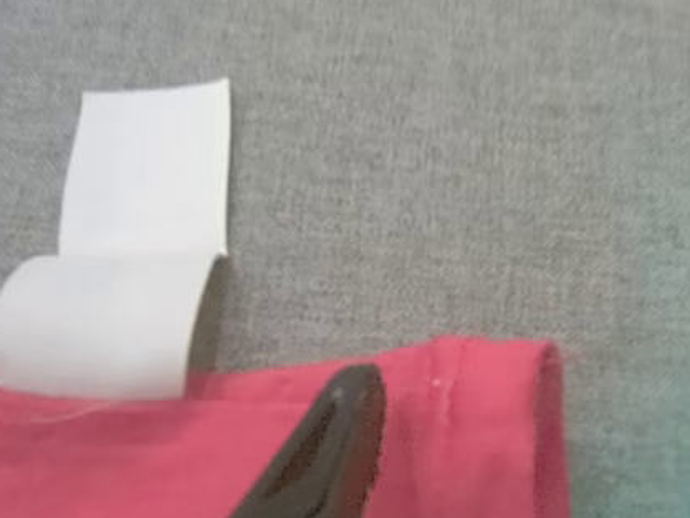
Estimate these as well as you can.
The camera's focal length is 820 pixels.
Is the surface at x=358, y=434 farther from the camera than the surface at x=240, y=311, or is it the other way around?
Farther: the surface at x=240, y=311
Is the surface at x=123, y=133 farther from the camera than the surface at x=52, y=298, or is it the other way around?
Farther: the surface at x=123, y=133
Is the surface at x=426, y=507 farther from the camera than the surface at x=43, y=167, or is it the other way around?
Farther: the surface at x=43, y=167
